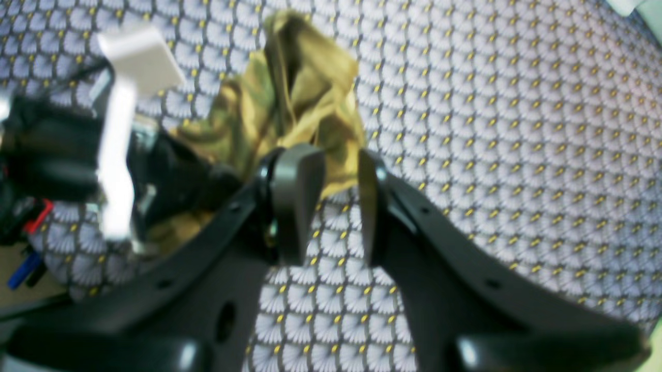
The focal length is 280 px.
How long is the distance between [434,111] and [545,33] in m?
0.20

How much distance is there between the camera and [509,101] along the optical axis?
1.116 feet

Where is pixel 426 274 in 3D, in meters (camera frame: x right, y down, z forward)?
(0.024, 0.022, 0.072)

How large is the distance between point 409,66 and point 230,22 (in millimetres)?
206

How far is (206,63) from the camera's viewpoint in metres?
0.30

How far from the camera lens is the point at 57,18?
11.17 inches

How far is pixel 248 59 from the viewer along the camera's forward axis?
304 mm

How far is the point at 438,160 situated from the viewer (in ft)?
1.04

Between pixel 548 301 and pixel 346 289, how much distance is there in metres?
0.25

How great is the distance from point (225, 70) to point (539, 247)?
0.40 metres

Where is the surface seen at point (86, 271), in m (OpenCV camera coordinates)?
(-0.221, 0.077, 0.253)

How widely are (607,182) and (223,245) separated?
0.46 meters

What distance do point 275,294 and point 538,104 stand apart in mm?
378

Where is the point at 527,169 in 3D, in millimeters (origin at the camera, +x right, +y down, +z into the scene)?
(230, -20, 332)

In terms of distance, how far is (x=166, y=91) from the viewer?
0.29 m

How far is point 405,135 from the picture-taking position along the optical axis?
0.32m

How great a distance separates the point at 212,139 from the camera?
27.9cm

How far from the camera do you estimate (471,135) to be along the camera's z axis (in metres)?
0.33
